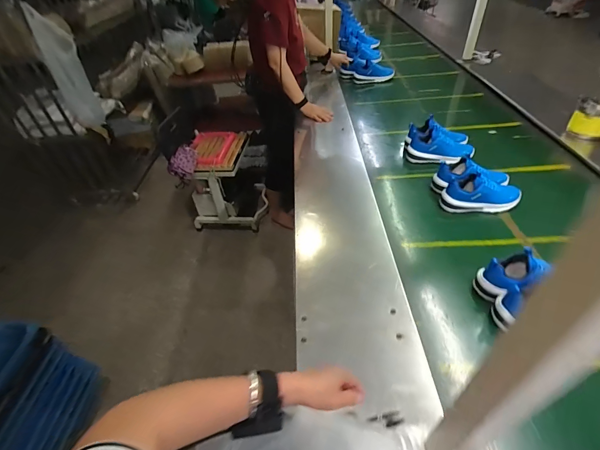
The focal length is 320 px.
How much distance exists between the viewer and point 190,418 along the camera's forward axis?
1.087 ft

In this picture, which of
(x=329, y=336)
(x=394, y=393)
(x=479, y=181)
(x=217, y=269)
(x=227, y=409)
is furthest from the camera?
(x=217, y=269)

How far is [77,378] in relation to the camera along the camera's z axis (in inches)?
42.52

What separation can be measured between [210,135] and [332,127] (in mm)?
707

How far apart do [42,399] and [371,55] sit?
7.349ft

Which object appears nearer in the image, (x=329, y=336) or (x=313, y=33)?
(x=329, y=336)

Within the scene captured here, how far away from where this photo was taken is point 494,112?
6.393 ft

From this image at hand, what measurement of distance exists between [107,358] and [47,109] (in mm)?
1311

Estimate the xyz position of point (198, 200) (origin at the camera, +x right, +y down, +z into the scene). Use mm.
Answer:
(-581, -138, 1806)

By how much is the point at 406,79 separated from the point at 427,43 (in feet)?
2.010

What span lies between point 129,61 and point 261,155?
111.2 cm

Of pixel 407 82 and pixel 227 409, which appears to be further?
pixel 407 82

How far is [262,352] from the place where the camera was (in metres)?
1.409

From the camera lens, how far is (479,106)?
195.7 centimetres

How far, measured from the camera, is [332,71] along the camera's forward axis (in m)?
1.802

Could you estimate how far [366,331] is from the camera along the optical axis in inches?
27.82

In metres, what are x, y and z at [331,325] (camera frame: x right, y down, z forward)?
(0.073, 0.231, 0.727)

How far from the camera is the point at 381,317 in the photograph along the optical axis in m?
0.723

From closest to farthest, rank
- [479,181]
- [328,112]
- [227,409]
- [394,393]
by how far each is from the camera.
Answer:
[227,409], [394,393], [479,181], [328,112]

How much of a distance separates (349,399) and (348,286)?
0.381 m

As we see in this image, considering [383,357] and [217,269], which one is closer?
[383,357]

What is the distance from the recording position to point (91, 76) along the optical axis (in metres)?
1.816

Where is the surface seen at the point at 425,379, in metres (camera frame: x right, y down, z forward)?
(0.241, 0.297, 0.610)
